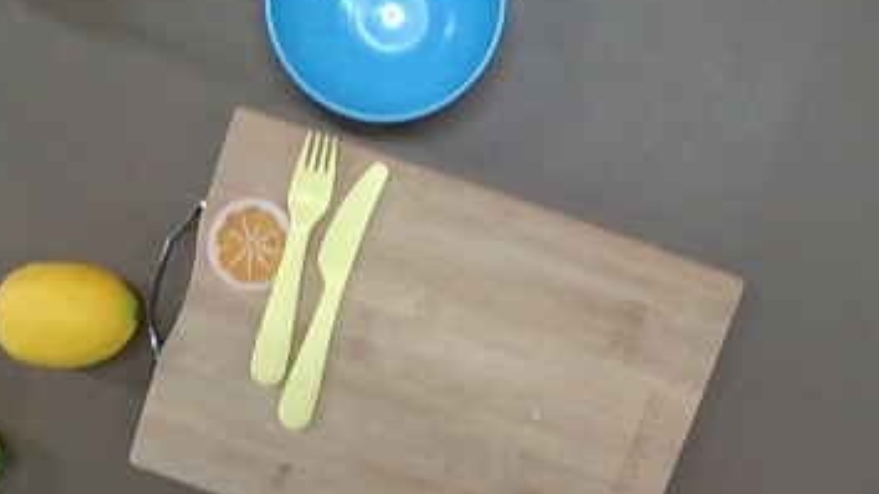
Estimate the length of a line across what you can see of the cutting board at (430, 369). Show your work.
Real size ≈ 32.3 cm
Endpoints: (189, 284), (676, 457)
Size in pixels = √((676 - 189)² + (457 - 284)²) = 517 px
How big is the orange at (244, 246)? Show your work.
Real size ≈ 5.8 cm
Endpoints: (234, 287), (257, 196)
Size in pixels = √((257 - 234)² + (287 - 196)²) = 94 px
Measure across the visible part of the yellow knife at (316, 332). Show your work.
Real size ≈ 16.6 cm
Endpoints: (288, 425), (366, 171)
Size in pixels = √((366 - 288)² + (425 - 171)²) = 266 px
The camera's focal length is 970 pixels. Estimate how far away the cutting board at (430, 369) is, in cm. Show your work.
Depth = focal length × real size / size in pixels = 970 × 32.3 / 517 = 60.6 cm
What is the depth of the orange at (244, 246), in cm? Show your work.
Depth = focal length × real size / size in pixels = 970 × 5.8 / 94 = 59.9 cm
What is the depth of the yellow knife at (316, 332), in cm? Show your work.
Depth = focal length × real size / size in pixels = 970 × 16.6 / 266 = 60.5 cm
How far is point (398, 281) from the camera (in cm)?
59.5
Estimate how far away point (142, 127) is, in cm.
60.2
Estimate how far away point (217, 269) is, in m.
0.597
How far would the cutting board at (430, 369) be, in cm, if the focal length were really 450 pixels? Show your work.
Depth = focal length × real size / size in pixels = 450 × 32.3 / 517 = 28.1 cm
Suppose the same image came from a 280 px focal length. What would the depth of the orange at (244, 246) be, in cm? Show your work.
Depth = focal length × real size / size in pixels = 280 × 5.8 / 94 = 17.3 cm
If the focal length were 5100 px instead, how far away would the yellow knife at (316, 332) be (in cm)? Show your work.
Depth = focal length × real size / size in pixels = 5100 × 16.6 / 266 = 318.3 cm
